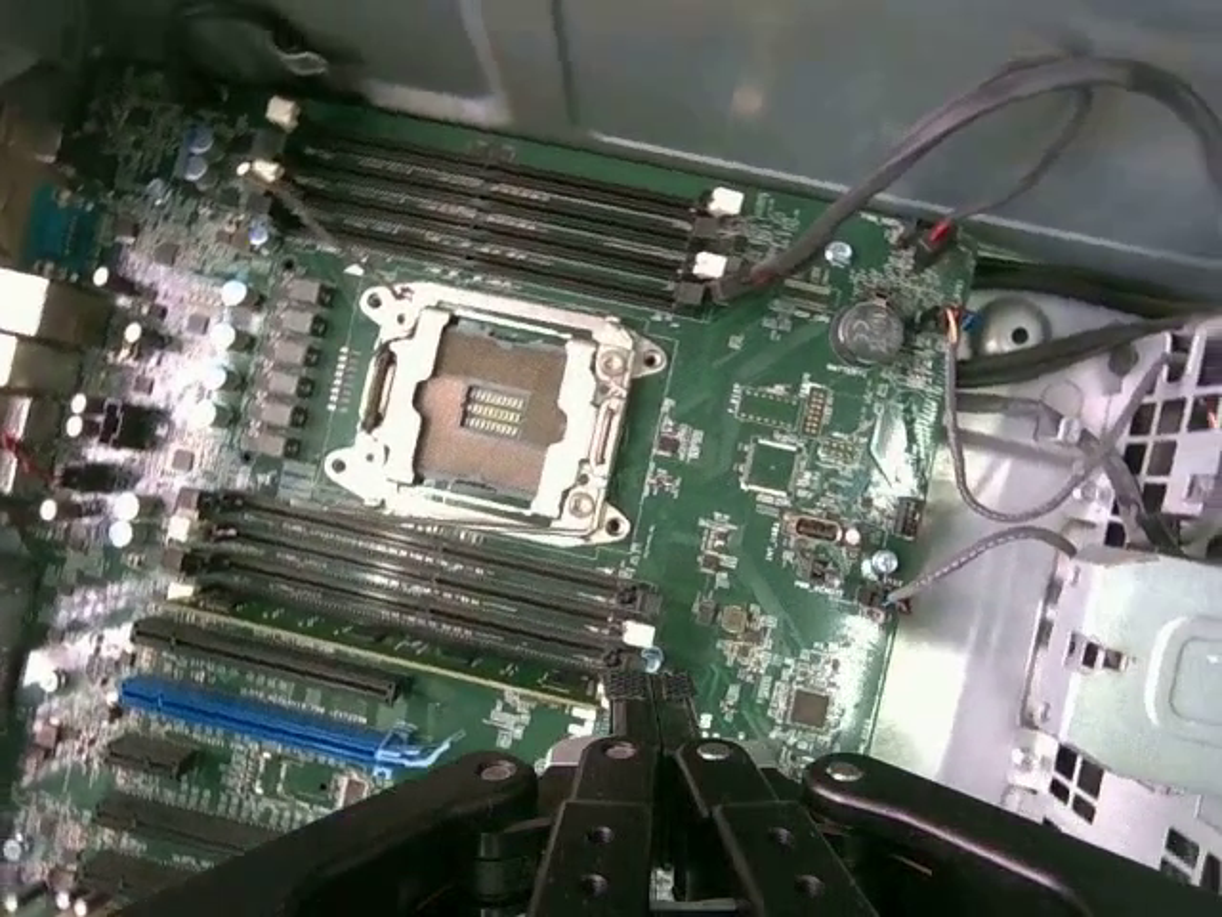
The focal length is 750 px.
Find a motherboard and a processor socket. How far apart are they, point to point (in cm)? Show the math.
Motherboard: at (405, 440), depth ≈ 24.5 cm
Processor socket: at (493, 402), depth ≈ 24.8 cm
Gap across the image ≈ 3.1 cm
Depth gap = 24.8 − 24.5 = 0.3 cm
Total distance = √(gap across the image² + depth gap²) = √(3.1² + 0.3²) = 3.1 cm
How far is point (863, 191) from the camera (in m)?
0.18
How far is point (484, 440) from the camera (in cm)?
24.6
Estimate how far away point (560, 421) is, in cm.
24.5
